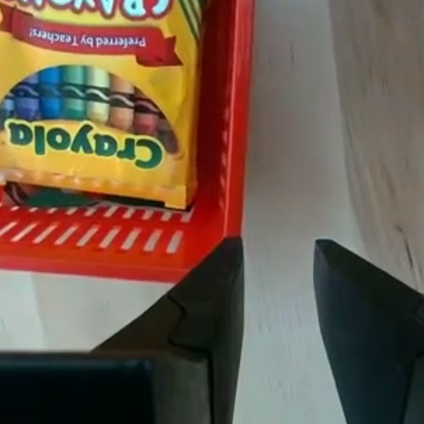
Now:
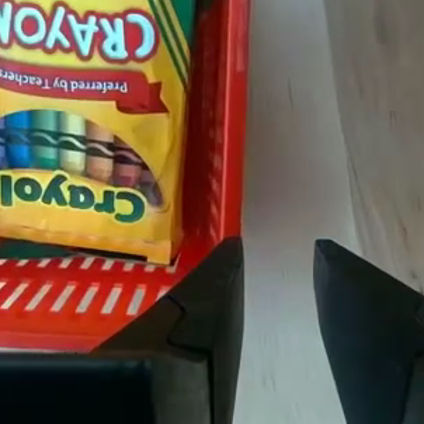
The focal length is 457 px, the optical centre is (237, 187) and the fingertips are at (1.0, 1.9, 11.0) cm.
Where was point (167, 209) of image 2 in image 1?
[182, 156]
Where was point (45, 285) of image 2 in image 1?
[72, 227]
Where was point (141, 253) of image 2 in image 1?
[159, 198]
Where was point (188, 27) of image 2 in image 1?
out of view
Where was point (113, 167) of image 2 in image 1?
[133, 117]
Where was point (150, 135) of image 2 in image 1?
[166, 86]
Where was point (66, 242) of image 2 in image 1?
[92, 188]
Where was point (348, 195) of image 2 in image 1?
[342, 156]
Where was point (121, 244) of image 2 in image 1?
[141, 189]
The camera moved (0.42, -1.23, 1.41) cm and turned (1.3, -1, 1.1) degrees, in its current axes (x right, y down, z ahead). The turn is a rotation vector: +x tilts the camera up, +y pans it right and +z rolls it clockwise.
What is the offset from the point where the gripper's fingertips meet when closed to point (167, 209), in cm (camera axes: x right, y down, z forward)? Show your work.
Match in image 1: (182, 156)
Lens distortion: small
Corrected for the turn = (182, 156) rotated by (-1.3, 1, -1.1) degrees = (190, 167)
Parallax in y = 167 - 209 = -42 px
Pixels from centre = 167 - 187 = -20 px
Depth = (focal length * move down - pixels from centre * move ahead) / parallax = (457 * (-1.23) - (-20) * 1.41) / (-42) = (-562.11 - (-28.2)) / (-42) = -533.91 / (-42) = 12.7 cm
Right of the camera = (x - centre x) * depth / focal length = (167 - 237) * 12.7 / 457 = -1.9 cm
Down from the camera = (y - centre y) * depth / focal length = (209 - 187) * 12.7 / 457 = 0.6 cm
Offset = (right, down, depth) - fingertips = (-1.9, 0.6, 12.7) - (1.0, 1.9, 11.0) = (-2.9, -1.3, 1.7) cm
Would the fingertips close on that exact spot? no
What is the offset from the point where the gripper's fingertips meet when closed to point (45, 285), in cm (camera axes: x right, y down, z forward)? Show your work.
Match in image 1: (72, 227)
Lens distortion: small
Corrected for the turn = (72, 227) rotated by (-1.3, 1, -1.1) degrees = (81, 240)
Parallax in y = 240 - 285 = -45 px
Pixels from centre = 240 - 187 = 53 px
Depth = (focal length * move down - pixels from centre * move ahead) / parallax = (457 * (-1.23) - 53 * 1.41) / (-45) = (-562.11 - 74.73) / (-45) = -636.84 / (-45) = 14.2 cm
Right of the camera = (x - centre x) * depth / focal length = (45 - 237) * 14.2 / 457 = -6.0 cm
Down from the camera = (y - centre y) * depth / focal length = (285 - 187) * 14.2 / 457 = 3.0 cm
Offset = (right, down, depth) - fingertips = (-6.0, 3.0, 14.2) - (1.0, 1.9, 11.0) = (-7.0, 1.1, 3.2) cm
Would the fingertips close on that exact spot? no
